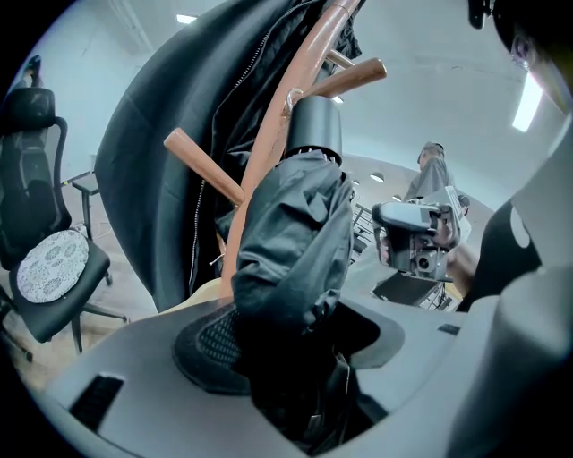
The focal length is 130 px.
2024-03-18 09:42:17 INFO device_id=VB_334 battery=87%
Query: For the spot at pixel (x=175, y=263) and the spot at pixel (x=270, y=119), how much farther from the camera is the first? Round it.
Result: 0.06 meters
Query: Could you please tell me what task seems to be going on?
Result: Handling an umbrella at a coat rack
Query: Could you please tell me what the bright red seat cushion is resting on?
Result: The cushion is white and patterned, on a chair
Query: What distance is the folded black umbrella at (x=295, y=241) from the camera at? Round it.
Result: 0.08 meters
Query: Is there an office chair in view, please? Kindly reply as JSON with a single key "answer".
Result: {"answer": "yes"}
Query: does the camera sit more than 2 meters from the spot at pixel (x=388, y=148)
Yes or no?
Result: Yes
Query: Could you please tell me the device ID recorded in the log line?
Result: The device ID in the log line is VB_334.
